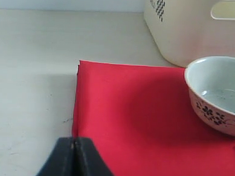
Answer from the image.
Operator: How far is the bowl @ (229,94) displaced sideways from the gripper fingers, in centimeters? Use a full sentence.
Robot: The lateral offset of the bowl @ (229,94) from the gripper fingertips is 19.3 cm right.
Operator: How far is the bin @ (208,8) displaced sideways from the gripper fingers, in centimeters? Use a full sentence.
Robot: The lateral offset of the bin @ (208,8) from the gripper fingertips is 18.1 cm right.
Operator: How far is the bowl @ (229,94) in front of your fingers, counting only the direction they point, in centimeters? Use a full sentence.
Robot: For the fingertips to be even with the bowl @ (229,94), the arm must advance 24.5 cm.
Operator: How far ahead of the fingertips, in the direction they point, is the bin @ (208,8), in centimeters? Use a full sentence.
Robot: Depth-wise, along the approach, the bin @ (208,8) lies in front of the fingers by 31.5 cm.
